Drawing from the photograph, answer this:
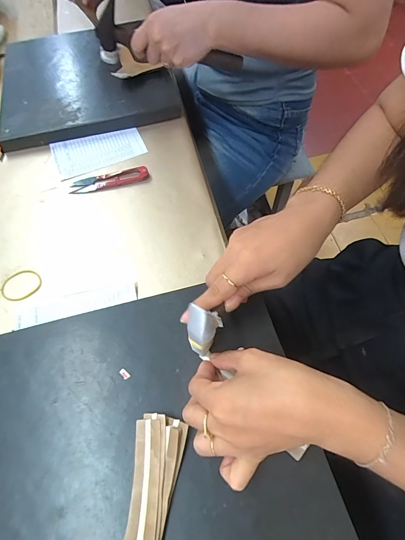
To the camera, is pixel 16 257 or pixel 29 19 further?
pixel 29 19

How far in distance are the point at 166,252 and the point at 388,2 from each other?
427mm

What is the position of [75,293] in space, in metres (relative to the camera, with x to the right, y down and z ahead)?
(-0.157, 0.029, 0.365)

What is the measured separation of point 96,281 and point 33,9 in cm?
70.4

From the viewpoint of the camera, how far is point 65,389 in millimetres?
293

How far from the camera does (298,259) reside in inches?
10.59

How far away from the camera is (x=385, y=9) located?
389 millimetres

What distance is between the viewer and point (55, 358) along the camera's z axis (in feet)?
1.007

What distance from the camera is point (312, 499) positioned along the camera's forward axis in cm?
25.1

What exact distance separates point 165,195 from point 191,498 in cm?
35.6

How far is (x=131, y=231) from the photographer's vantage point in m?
0.404

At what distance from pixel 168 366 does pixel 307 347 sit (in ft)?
0.786

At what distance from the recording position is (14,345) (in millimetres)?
315

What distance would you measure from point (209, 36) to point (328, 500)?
545 mm

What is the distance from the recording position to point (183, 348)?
0.310 m

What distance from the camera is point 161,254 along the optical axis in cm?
38.8

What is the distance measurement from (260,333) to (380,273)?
0.202m

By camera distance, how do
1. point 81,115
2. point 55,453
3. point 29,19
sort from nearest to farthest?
point 55,453, point 81,115, point 29,19

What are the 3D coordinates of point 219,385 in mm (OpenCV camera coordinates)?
(13, 91, 233)

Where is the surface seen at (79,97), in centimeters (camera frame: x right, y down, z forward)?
(-21.0, -29.3, 50.5)

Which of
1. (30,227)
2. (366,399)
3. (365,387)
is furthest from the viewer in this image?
(30,227)

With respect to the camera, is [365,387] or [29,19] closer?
[365,387]
